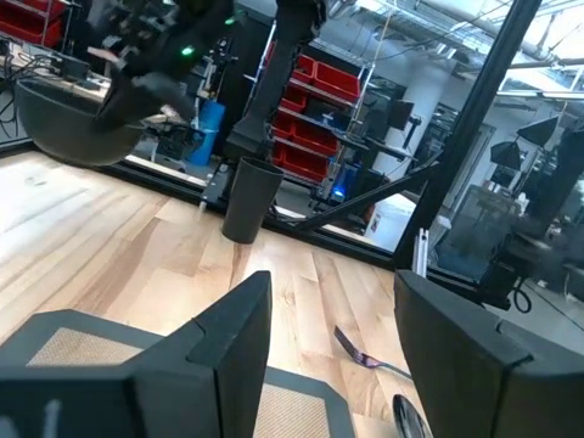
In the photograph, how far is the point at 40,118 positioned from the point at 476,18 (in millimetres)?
5446

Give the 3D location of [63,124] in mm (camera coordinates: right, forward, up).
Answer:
(-255, 444, 105)

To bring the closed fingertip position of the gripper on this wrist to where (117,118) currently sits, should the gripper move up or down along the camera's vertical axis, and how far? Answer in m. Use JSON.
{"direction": "up", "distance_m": 0.134}

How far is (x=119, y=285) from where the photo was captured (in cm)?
42.8

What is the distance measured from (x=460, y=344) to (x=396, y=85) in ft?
16.649

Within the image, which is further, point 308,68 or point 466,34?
point 466,34

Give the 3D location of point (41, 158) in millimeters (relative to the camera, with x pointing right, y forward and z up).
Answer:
(-425, 675, 102)

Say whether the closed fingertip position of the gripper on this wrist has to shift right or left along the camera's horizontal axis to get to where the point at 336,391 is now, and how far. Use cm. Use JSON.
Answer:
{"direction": "right", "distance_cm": 3.3}

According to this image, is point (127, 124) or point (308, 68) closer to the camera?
point (127, 124)

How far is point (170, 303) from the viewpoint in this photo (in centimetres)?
43.0

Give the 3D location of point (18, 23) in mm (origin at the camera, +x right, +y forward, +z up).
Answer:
(-2801, 4083, 2004)

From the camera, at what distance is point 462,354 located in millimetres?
69

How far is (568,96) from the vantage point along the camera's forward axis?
4584mm

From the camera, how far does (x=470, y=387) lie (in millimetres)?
67

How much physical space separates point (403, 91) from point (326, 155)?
50.46 inches

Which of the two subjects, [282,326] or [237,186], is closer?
[282,326]

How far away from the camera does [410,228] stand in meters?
0.805

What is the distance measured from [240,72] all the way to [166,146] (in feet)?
7.144

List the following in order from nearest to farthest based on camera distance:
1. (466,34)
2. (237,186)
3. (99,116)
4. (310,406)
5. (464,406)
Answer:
(464,406), (310,406), (99,116), (237,186), (466,34)

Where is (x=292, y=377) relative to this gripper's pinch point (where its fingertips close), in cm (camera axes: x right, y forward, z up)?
(-1.2, 28.1, -13.8)

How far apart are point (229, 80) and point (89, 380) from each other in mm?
4480

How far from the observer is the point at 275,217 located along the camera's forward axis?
0.791 metres

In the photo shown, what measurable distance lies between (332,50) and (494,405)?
5.105 m

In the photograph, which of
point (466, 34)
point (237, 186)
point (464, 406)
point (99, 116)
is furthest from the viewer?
point (466, 34)

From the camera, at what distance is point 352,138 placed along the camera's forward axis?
4.306 m

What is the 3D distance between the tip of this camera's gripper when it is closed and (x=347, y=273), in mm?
620

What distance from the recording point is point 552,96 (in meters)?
4.638
